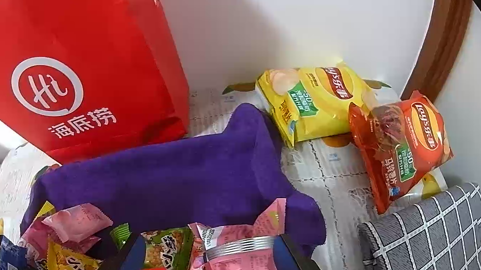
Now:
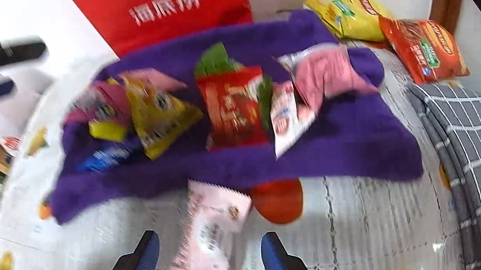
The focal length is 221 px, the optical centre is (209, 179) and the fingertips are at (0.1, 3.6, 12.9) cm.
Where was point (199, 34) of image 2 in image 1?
[122, 156]
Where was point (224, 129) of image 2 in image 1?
out of view
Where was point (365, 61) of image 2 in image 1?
[304, 223]
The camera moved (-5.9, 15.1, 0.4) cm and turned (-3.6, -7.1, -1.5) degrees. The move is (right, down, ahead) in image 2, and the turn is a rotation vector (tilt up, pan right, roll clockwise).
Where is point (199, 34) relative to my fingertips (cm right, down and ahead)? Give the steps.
Match in image 1: (122, 156)
Lens distortion: too large to triangulate
Depth by eye ~ 25.2 cm
Right of the camera ~ -1.3 cm
Down from the camera ~ -19.7 cm
From the fingertips = (right, down, depth) - fingertips = (-1.3, -19.7, 25.2) - (0.1, 3.6, 12.9) = (-1.4, -23.3, 12.3) cm
Between the fingers? no
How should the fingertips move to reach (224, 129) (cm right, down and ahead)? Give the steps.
Match in image 1: out of view, so can't triangulate
Depth by eye ~ 17.8 cm
Right of the camera = (x - centre x) * depth / focal length = (224 - 209) * 17.8 / 221 = 1.2 cm
Down from the camera = (y - centre y) * depth / focal length = (129 - 179) * 17.8 / 221 = -4.0 cm
From the fingertips = (right, down, depth) - fingertips = (1.2, -4.0, 17.8) - (0.1, 3.6, 12.9) = (1.1, -7.6, 4.9) cm
Between the fingers? no
